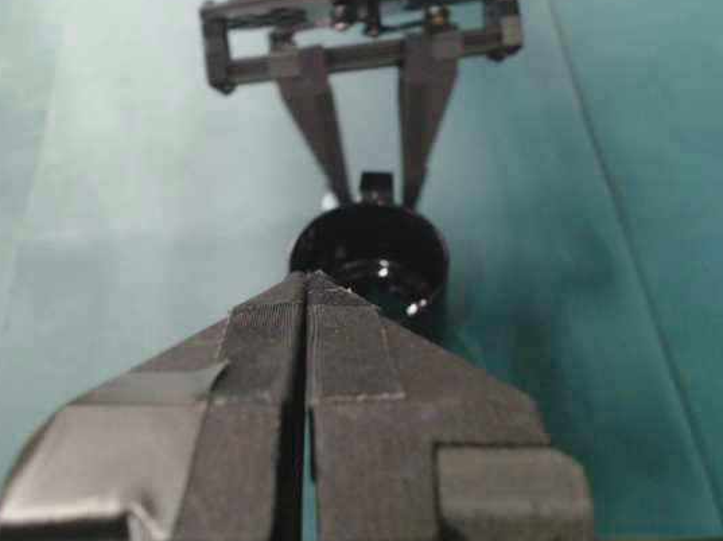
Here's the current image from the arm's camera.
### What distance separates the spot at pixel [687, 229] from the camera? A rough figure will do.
47 cm

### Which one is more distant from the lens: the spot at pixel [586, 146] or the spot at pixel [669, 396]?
the spot at pixel [586, 146]

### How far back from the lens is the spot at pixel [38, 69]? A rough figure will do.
58 cm

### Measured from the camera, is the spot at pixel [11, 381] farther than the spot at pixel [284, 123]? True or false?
false

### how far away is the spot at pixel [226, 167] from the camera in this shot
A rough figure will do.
51 cm

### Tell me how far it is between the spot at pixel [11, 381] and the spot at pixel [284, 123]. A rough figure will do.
22 cm

